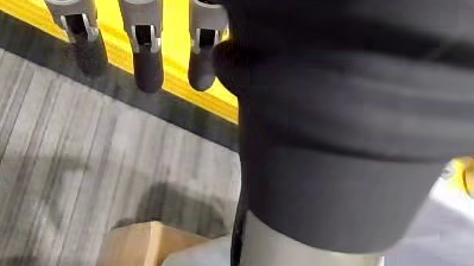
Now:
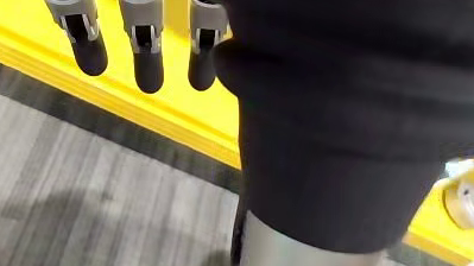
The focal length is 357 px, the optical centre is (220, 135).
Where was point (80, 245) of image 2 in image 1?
[12, 174]
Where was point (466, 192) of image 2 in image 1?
hidden
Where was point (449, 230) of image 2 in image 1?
hidden
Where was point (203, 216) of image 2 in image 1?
[147, 149]
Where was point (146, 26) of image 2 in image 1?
on the gripper
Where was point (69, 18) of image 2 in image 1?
on the gripper
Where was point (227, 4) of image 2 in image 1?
on the gripper
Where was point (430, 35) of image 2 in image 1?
on the gripper
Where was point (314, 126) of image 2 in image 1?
on the gripper
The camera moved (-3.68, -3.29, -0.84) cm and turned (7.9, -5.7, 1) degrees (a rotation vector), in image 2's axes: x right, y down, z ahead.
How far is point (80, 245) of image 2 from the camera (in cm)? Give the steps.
In image 1: (12, 174)
Lens distortion: small
With the camera's turn undone = (12, 174) rotated by (-7.9, 5.7, -1) degrees = (54, 225)
Parallax in x = 54 - 80 = -26 px
Pixels from centre = 54 - 220 = -166 px
Depth = (focal length * move right - pixels from centre * move ahead) / parallax = (357 * (-3.68) - (-166) * (-0.84)) / (-26) = (-1313.76 - 139.44) / (-26) = -1453.2 / (-26) = 55.9 cm
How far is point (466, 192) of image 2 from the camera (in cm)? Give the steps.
In image 1: hidden, so can't triangulate
Depth by eye ~ 69.1 cm
